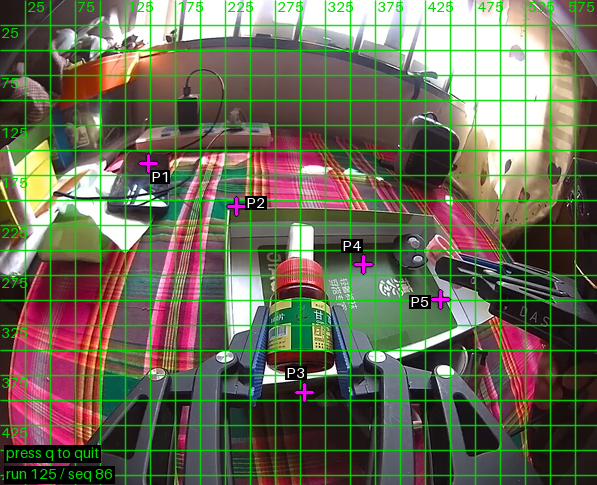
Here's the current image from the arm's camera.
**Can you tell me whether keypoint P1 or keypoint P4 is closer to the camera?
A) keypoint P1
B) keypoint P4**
B

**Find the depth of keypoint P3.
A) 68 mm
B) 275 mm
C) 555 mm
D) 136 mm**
D

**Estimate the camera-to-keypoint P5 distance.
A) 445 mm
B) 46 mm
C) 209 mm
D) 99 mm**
C

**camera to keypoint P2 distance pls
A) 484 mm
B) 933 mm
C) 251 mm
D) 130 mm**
C

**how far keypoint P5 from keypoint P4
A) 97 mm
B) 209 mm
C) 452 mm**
A

